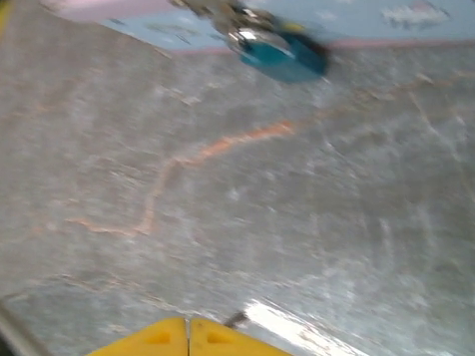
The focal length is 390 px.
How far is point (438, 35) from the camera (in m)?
0.12
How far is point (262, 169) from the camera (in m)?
0.17
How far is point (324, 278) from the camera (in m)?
0.15
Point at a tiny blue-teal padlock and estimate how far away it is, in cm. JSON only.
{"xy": [285, 57], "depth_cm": 13.9}
